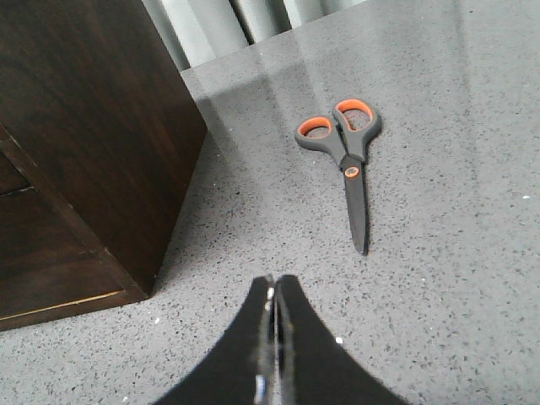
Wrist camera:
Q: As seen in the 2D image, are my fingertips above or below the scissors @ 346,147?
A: below
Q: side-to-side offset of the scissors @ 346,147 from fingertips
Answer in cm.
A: right by 6.8
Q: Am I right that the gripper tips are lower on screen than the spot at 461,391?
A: no
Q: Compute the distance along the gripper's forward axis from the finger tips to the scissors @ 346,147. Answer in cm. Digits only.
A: 25.7
